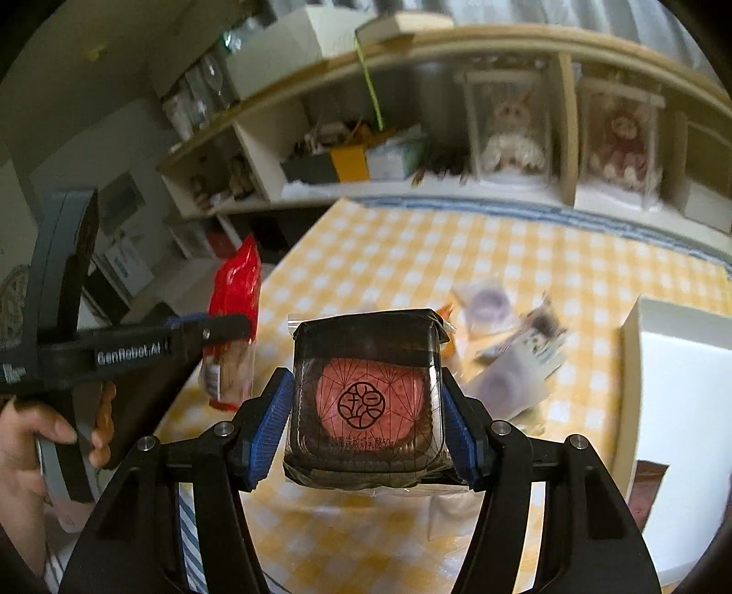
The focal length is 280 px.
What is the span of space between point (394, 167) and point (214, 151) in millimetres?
930

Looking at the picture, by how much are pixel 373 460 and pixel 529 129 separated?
51.0 cm

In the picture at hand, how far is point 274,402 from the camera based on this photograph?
8.9 centimetres

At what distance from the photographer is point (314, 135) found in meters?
0.615

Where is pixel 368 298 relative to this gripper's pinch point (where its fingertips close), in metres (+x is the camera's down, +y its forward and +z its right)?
(-0.038, 0.207, 0.008)

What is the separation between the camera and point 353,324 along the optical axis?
114mm

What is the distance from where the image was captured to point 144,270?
133.6 centimetres

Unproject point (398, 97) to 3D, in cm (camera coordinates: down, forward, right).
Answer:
(-50.9, 57.7, 9.4)

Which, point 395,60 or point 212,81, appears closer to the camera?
point 395,60

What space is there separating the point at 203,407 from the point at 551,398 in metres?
0.368

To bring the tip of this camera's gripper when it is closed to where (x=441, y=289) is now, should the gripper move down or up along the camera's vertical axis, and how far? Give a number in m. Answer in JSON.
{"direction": "up", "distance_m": 0.047}

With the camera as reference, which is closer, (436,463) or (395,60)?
(436,463)

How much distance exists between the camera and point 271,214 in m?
0.773

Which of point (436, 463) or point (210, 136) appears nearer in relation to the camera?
point (436, 463)

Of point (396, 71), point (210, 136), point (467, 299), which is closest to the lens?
point (467, 299)

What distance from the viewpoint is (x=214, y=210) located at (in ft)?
2.861

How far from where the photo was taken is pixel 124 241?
1.226 metres

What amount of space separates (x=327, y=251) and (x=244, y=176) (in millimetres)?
672

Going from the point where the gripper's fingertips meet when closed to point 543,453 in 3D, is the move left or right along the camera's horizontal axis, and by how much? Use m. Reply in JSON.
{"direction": "right", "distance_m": 0.053}

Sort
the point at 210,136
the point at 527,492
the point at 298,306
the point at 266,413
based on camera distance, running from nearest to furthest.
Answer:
the point at 527,492, the point at 266,413, the point at 298,306, the point at 210,136

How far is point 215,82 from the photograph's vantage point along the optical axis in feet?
2.257

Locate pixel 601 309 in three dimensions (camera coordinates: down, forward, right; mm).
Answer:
(11, 223, 258)

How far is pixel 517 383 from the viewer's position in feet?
0.631

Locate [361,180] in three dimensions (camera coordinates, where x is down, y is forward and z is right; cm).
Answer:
(-26.6, 59.7, 0.0)

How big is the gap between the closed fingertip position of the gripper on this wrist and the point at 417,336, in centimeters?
3.7

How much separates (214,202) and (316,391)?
104.4 cm

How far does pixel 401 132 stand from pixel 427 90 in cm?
13.7
